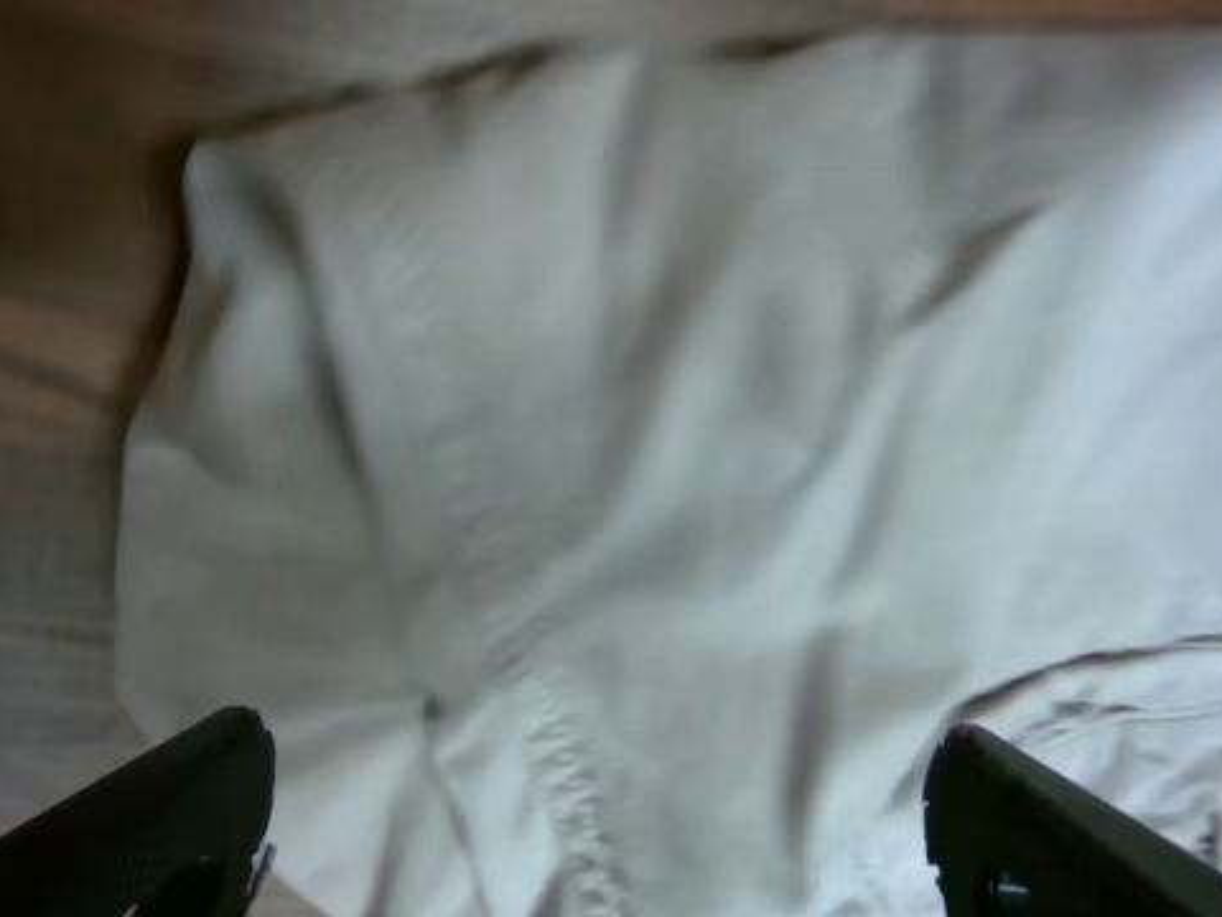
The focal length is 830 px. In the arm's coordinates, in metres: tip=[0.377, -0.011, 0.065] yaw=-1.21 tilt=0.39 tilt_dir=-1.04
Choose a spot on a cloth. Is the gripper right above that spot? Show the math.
Cloth: at (770, 411)
Going straight down, the gripper lands at: (458, 498)
Gap right in the picture ≈ 0.070 m
Gap up in the picture ≈ 0.009 m
Picture right, in the arm's axes = (cos(yaw), sin(yaw)) = (cos(-1.21), sin(-1.21)) = (0.353, -0.936)
Picture up, in the arm's axes = (-sin(yaw), cos(yaw)) = (0.936, 0.353)
Move = gap right × picture right + gap up × picture up = 0.070 × (0.353, -0.936) + 0.009 × (0.936, 0.353) = (0.033, -0.062) m
Target = tip + move = (0.377, -0.011) + (0.033, -0.062) = (0.410, -0.073) m
Distance to move = √(0.033² + (-0.062)²) = 0.070 m
Lined up (within 0.02 m)? 0.070 ≥ 0.02, so no
